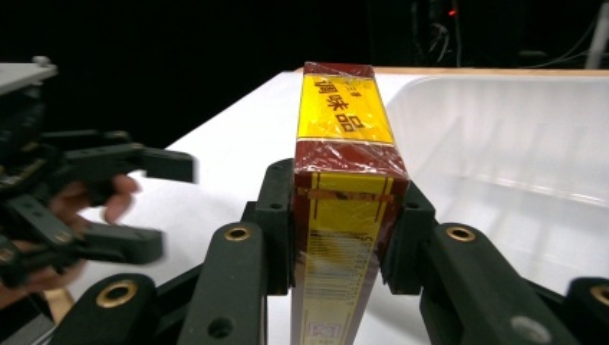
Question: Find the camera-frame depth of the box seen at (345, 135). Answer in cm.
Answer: 8

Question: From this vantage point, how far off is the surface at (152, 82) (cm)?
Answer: 99

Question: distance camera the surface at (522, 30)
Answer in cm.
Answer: 139

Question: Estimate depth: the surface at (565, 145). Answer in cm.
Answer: 22

